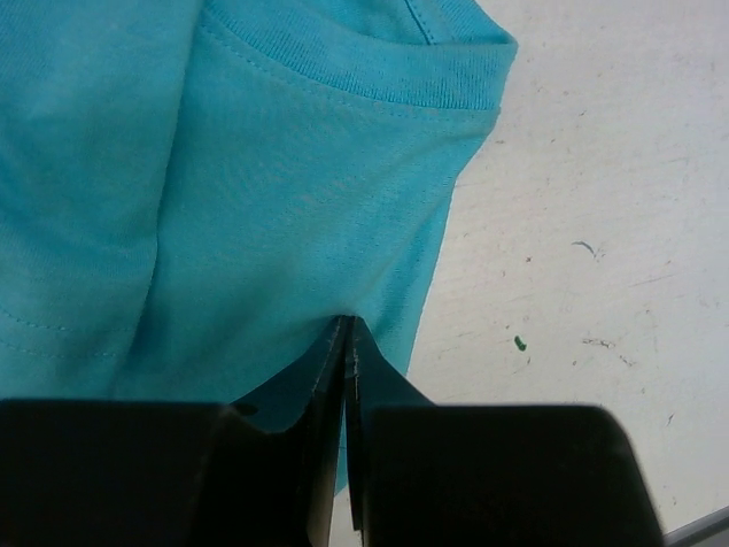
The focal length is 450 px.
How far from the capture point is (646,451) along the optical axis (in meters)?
0.225

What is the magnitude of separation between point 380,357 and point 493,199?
0.077 m

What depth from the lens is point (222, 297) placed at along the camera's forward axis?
13.5 centimetres

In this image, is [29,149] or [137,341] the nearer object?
[29,149]

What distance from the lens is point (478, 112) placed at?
5.28 inches

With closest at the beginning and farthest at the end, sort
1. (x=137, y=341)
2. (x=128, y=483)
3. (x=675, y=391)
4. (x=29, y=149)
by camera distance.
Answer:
(x=128, y=483)
(x=29, y=149)
(x=137, y=341)
(x=675, y=391)

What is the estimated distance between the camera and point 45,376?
12.2cm

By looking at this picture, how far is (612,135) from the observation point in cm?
16.3

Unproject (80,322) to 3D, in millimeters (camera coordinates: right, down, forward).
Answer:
(-76, 13, 120)

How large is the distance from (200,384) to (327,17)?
4.51 inches

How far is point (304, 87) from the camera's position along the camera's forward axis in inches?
4.79

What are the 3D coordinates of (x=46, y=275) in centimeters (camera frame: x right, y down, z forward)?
(-8.1, 0.0, 11.3)

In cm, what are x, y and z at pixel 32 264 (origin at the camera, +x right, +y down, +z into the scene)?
(-8.3, -0.2, 11.2)

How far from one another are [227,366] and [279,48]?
9.5 centimetres

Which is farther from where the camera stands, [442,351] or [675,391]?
[675,391]

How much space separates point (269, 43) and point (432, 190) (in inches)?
2.45

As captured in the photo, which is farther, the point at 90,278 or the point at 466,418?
the point at 90,278

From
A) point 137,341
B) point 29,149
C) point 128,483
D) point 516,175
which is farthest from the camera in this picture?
point 516,175

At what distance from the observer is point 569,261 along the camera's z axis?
17.3 cm

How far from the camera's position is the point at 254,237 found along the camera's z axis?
13.2 centimetres

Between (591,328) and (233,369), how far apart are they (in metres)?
0.144

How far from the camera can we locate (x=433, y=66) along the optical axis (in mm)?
129

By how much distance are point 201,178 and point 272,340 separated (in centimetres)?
5.4
